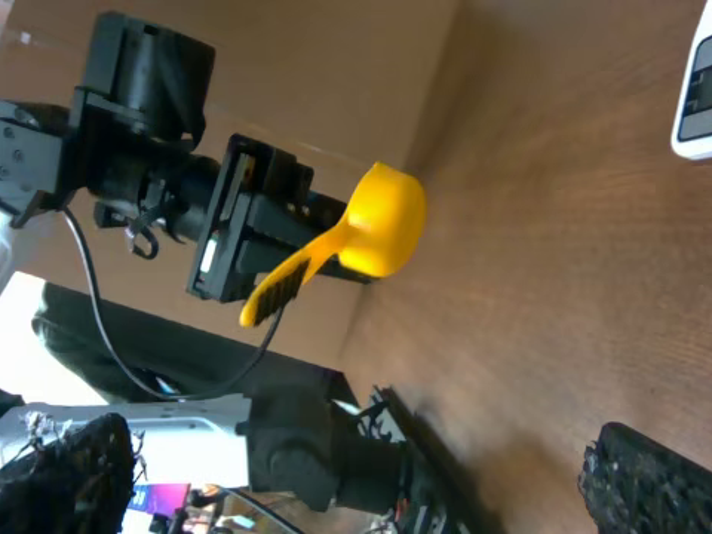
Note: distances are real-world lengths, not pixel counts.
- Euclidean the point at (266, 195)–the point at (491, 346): 24 cm
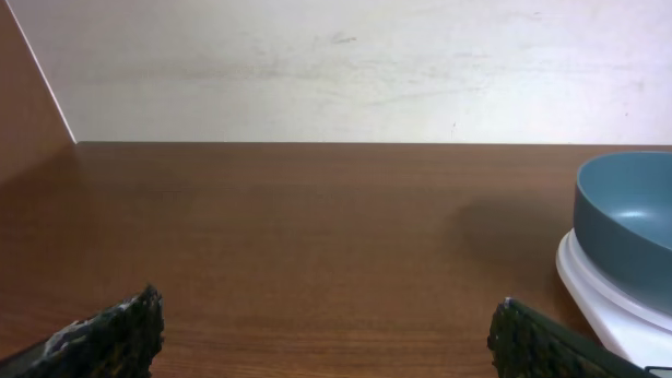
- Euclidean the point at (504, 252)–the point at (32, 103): 76 cm
